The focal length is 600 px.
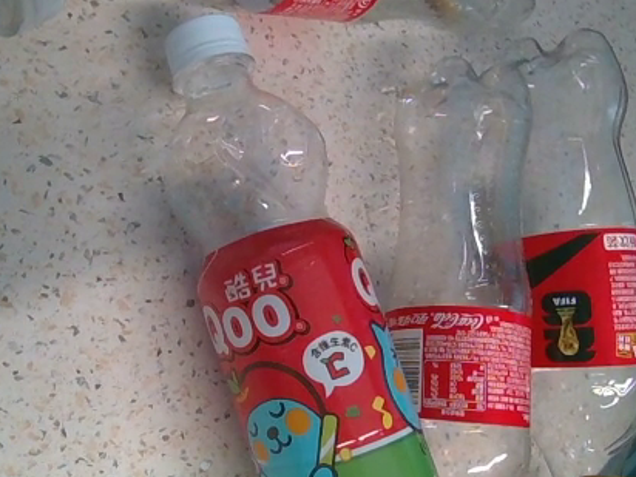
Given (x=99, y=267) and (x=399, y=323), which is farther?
(x=399, y=323)

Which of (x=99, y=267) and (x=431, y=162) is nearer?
(x=99, y=267)

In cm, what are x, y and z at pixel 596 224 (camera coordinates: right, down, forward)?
(12.9, -0.6, 29.5)

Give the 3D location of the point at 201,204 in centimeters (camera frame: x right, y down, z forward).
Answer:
(-4.1, -1.2, 20.9)

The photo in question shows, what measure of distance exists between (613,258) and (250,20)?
19.7 cm

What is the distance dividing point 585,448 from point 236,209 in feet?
0.683

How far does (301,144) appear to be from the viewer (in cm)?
21.5

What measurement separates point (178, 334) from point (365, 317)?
74 millimetres

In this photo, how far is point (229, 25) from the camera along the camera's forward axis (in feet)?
0.725

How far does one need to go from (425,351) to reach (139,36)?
16.8 centimetres

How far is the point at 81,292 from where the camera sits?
20.5 cm

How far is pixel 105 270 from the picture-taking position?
0.694ft

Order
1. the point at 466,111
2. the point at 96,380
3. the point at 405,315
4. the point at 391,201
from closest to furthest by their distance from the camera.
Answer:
the point at 96,380 → the point at 405,315 → the point at 466,111 → the point at 391,201

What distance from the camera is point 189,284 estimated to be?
23.1cm

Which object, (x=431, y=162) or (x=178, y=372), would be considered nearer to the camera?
(x=178, y=372)

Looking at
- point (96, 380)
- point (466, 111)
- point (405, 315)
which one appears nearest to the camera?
point (96, 380)

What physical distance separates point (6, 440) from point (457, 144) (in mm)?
214

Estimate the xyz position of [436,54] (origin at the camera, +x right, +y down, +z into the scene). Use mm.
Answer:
(64, -100, 346)

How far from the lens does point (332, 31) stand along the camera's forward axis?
30.2 cm

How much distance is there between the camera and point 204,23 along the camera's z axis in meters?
0.217

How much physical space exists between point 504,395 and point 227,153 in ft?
0.457

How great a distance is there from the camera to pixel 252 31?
27.2cm

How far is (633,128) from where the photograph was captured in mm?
471
